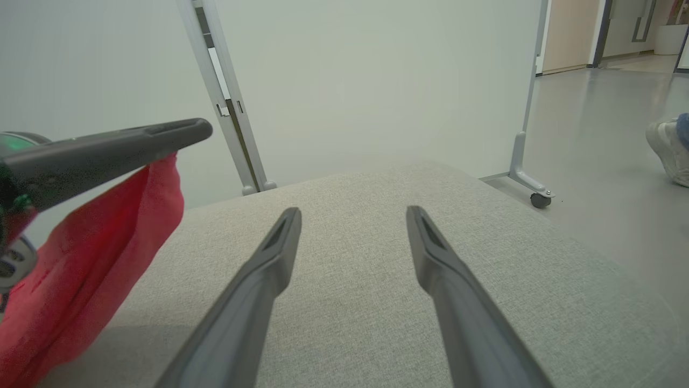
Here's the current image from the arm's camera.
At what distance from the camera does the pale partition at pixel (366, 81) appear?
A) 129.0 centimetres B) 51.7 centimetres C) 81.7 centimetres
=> C
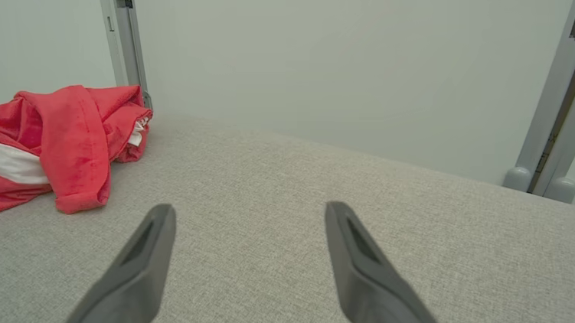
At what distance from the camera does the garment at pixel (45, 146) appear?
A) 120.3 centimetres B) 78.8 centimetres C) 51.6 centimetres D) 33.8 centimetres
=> D
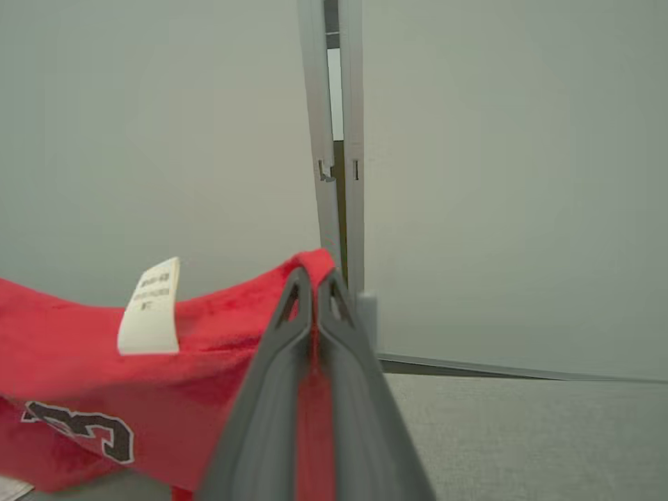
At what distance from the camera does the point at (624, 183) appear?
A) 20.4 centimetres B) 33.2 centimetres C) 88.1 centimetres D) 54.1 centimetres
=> D
